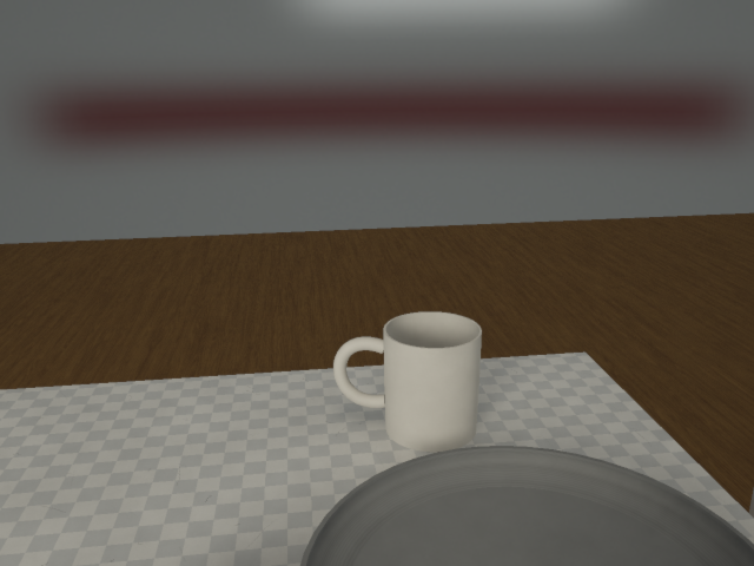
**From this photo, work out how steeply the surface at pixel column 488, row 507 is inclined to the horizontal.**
Around 0 degrees

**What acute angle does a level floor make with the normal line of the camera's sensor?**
Around 18 degrees

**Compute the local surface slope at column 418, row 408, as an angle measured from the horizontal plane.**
Around 89 degrees

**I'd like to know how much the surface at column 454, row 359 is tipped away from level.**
Around 90 degrees

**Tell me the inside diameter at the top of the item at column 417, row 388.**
Around 6.7 centimeters

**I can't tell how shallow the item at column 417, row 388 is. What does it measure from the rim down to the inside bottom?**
Around 7.7 centimeters

